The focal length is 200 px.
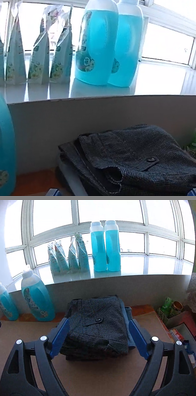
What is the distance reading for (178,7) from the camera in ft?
4.90

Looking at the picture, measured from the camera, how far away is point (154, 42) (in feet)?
5.13

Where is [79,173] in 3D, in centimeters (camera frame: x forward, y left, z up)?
(34.9, 3.6, -13.3)

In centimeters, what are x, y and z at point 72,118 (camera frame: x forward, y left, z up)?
(46.0, 5.8, -4.5)

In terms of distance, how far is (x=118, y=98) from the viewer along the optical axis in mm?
509

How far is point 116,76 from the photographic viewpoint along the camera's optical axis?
60.0 cm

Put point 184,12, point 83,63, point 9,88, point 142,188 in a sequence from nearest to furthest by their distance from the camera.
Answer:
point 142,188, point 9,88, point 83,63, point 184,12

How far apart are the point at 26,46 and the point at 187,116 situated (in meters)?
0.89

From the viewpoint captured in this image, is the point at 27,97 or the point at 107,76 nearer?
the point at 27,97

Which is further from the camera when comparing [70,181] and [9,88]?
[9,88]

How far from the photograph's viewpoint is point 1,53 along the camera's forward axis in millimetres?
484

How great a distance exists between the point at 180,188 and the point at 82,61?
0.43 meters

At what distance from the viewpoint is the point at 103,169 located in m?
0.32

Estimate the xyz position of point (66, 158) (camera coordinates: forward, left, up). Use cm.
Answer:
(38.6, 6.4, -11.5)

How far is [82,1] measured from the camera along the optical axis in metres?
1.16

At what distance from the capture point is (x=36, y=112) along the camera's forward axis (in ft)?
1.36

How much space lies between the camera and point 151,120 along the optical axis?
0.59 m

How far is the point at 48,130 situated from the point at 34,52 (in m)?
0.22

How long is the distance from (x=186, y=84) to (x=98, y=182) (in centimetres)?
65.7

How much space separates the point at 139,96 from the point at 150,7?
111.9 cm

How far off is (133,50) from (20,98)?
0.34m

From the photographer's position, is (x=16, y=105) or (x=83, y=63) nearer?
(x=16, y=105)

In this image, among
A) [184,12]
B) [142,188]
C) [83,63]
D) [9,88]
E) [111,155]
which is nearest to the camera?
[142,188]
